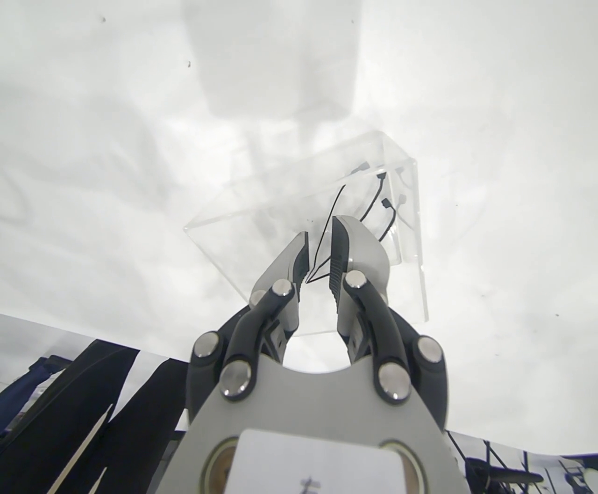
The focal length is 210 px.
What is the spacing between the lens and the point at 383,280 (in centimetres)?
9.2

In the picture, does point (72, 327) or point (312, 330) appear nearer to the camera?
point (312, 330)

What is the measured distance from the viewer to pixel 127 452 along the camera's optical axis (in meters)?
0.469

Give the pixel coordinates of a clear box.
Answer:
[281,202]

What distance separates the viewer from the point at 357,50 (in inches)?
3.24

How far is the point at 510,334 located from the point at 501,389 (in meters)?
0.134

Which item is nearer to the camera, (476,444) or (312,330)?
(312,330)

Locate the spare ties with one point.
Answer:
(322, 237)

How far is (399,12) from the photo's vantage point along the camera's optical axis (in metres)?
0.076

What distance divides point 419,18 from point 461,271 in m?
0.142

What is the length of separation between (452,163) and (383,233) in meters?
0.051

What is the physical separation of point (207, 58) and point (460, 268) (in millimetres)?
184

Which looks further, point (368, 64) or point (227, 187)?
point (227, 187)

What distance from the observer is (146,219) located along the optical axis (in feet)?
0.451

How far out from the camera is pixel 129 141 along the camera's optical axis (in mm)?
108

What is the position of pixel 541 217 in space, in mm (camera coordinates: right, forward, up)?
(128, 118, 8)

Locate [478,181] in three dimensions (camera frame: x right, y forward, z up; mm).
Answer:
(85, 109, 26)

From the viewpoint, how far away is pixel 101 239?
0.151m

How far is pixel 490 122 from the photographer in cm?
9.3
